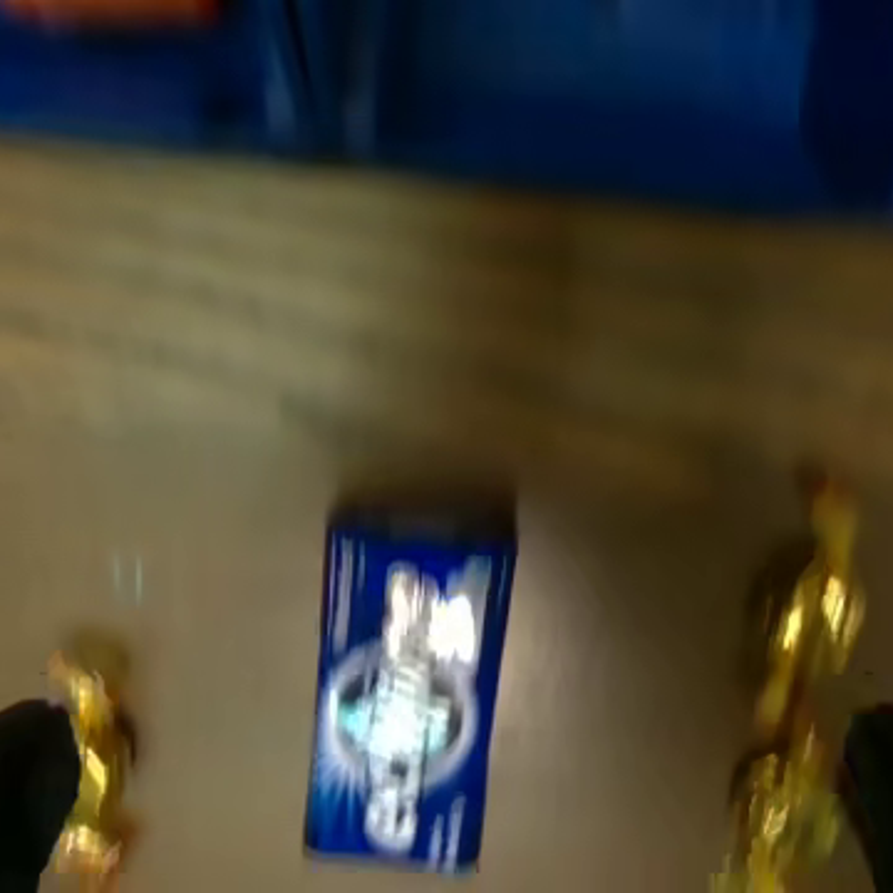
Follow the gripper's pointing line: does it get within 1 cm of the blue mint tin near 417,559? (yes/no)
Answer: No
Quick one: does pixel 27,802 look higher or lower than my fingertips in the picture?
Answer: Lower
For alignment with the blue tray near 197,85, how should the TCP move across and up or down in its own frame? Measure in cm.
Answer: left: 5.1, up: 6.3
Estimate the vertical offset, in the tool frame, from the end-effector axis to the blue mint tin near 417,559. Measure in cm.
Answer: down: 2.2
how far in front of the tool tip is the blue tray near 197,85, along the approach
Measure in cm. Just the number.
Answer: 8.5
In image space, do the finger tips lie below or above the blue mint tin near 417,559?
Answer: Below
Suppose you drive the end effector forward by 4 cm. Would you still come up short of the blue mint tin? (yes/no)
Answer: Yes
